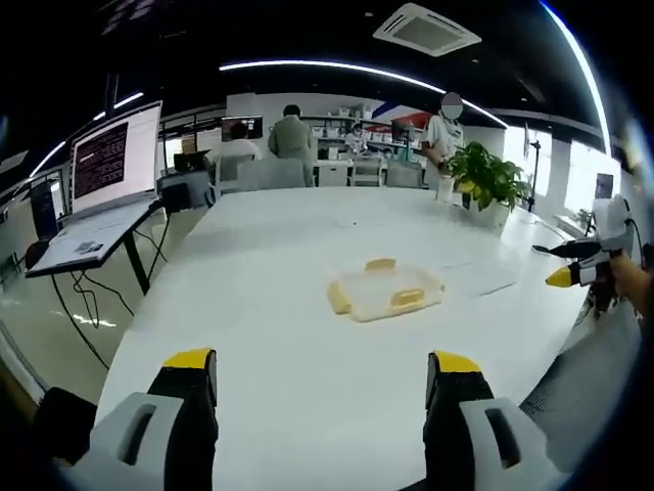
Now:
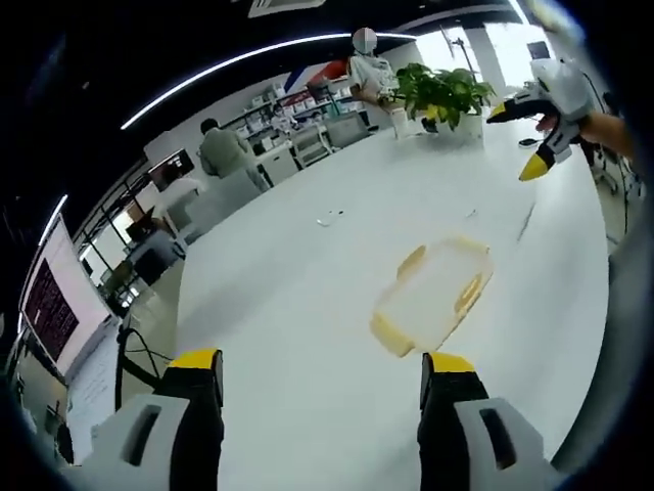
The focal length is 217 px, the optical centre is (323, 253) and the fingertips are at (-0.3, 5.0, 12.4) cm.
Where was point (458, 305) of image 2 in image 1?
[395, 300]
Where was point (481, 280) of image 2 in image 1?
[424, 297]
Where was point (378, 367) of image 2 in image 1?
[318, 312]
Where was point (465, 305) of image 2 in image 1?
[403, 305]
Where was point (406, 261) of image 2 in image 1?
[375, 261]
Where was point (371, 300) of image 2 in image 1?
[338, 275]
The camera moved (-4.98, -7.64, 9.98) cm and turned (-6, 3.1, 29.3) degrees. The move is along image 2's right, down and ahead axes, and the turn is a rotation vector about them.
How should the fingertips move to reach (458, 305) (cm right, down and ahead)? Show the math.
Match in image 1: (395, 300)
Lens distortion: too large to triangulate
Estimated depth: about 20.0 cm
Right of the camera: about 14.9 cm
Down from the camera: about 5.7 cm
From the fingertips = (right, down, depth) - fingertips = (14.9, 5.7, 20.0) - (-0.3, 5.0, 12.4) = (15.2, 0.7, 7.6) cm
Would the fingertips close on that exact spot? no
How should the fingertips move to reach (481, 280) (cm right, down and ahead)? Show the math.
Match in image 1: (424, 297)
Lens distortion: too large to triangulate
Estimated depth: about 22.6 cm
Right of the camera: about 20.8 cm
Down from the camera: about 3.6 cm
From the fingertips = (right, down, depth) - fingertips = (20.8, 3.6, 22.6) - (-0.3, 5.0, 12.4) = (21.1, -1.4, 10.2) cm
Would the fingertips close on that exact spot? no
